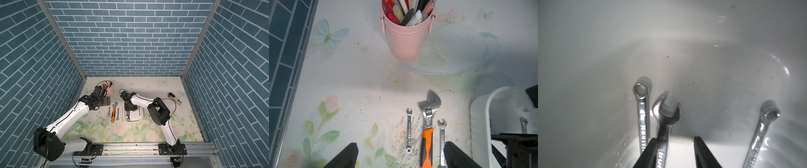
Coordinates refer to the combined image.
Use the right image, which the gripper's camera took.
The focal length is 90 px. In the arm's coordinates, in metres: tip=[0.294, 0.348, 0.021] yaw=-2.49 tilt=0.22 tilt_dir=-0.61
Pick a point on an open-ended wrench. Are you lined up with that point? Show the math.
Open-ended wrench: at (666, 121)
Where the gripper would land: (674, 136)
Gap right in the picture ≈ -0.008 m
Gap up in the picture ≈ 0.020 m
Picture right, in the arm's axes = (cos(yaw), sin(yaw)) = (cos(-2.49), sin(-2.49)) = (-0.795, -0.606)
Picture up, in the arm's axes = (-sin(yaw), cos(yaw)) = (0.606, -0.795)
Move = gap right × picture right + gap up × picture up = -0.008 × (-0.795, -0.606) + 0.020 × (0.606, -0.795) = (0.018, -0.011) m
New position = tip + move = (0.294, 0.348) + (0.018, -0.011) = (0.312, 0.337) m
Length of the move = √(0.018² + (-0.011)²) = 0.021 m
Lined up (within 0.02 m)? 0.021 ≥ 0.02, so no
